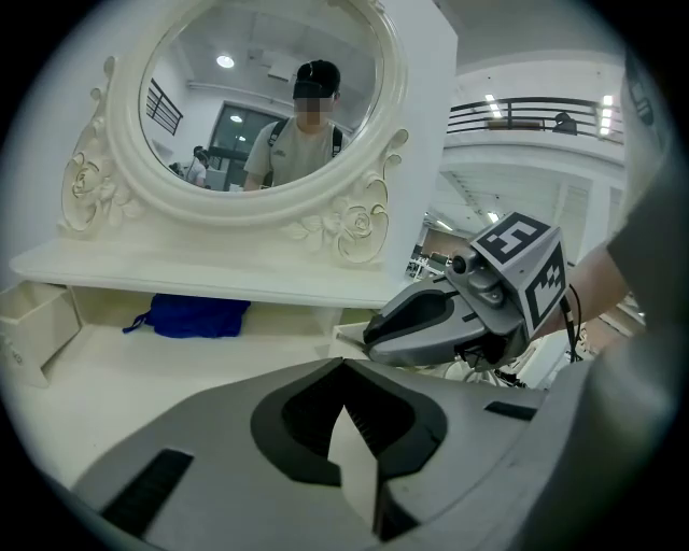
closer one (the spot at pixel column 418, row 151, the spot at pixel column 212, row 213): The spot at pixel column 212, row 213.
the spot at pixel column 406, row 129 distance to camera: 26.1 cm.
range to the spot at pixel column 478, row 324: 10.3 cm.
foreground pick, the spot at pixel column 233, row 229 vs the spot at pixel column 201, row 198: The spot at pixel column 201, row 198.
